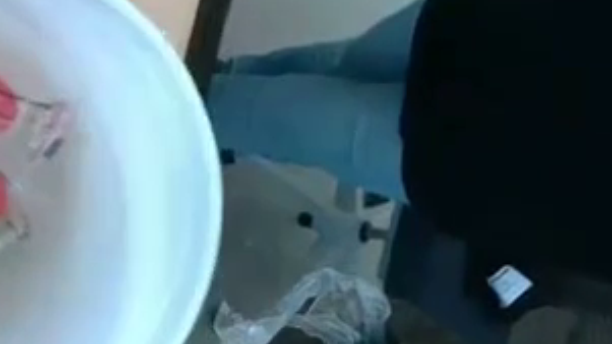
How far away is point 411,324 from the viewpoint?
9.3 cm

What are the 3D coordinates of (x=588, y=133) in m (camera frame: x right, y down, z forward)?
(0.223, -0.030, 0.524)

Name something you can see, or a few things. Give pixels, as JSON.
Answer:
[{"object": "crinkled wrapper", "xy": [265, 328]}]

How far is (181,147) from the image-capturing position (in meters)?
0.227

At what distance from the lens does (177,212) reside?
23.5 cm

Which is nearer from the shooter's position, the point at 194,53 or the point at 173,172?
the point at 173,172

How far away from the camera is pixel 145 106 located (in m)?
0.226

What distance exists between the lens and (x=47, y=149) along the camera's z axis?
247 millimetres

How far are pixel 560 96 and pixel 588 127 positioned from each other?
3.6 cm

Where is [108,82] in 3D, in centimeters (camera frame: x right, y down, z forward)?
(-6.7, -3.0, 22.6)

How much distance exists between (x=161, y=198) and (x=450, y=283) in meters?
1.004

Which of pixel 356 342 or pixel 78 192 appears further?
pixel 78 192

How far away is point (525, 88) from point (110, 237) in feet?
1.373

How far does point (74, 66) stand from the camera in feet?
0.735

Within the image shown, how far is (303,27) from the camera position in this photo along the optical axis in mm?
1628

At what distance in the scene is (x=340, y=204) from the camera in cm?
171.1

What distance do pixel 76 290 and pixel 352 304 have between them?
0.574 feet

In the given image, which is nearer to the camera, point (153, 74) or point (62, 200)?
point (153, 74)
